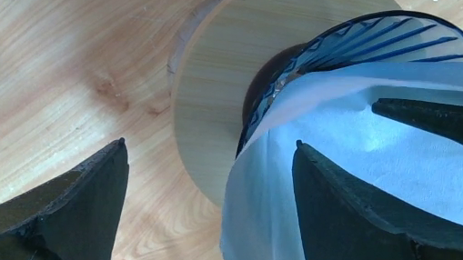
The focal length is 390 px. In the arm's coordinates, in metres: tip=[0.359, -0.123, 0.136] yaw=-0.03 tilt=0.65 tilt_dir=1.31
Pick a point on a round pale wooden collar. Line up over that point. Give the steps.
Round pale wooden collar: at (282, 8)
Going straight down, the gripper lands at: (202, 133)
Gap right in the image ≈ 0.032 m
Gap up in the image ≈ 0.052 m
Image right, in the arm's axes = (cos(yaw), sin(yaw)) = (cos(-0.03), sin(-0.03)) = (1.000, -0.030)
Image up, in the arm's axes = (-sin(yaw), cos(yaw)) = (0.030, 1.000)
Move = gap right * image right + gap up * image up = 0.032 * (1.000, -0.030) + 0.052 * (0.030, 1.000) = (0.034, 0.051) m
New position = tip + move = (0.359, -0.123) + (0.034, 0.051) = (0.393, -0.072) m
Distance to move = sqrt(0.034^2 + 0.051^2) = 0.061 m
Lined up to begin with (within 0.02 m)? 0.061 >= 0.02, so no
